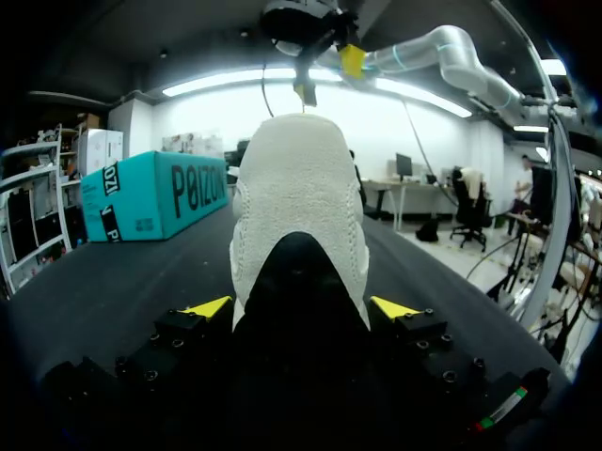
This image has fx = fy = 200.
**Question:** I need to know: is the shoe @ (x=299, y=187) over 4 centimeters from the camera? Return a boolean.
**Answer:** True

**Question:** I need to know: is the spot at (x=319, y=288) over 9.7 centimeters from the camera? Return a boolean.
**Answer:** False

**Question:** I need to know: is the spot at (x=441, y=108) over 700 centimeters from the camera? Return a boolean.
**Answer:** False

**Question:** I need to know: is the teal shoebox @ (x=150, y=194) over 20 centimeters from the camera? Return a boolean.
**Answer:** True

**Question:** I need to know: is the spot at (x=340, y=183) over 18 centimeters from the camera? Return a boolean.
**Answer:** False

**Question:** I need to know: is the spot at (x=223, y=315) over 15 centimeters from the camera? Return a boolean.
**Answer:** False

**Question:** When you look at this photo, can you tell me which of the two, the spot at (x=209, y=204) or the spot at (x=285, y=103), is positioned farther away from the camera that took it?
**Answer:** spot at (x=285, y=103)

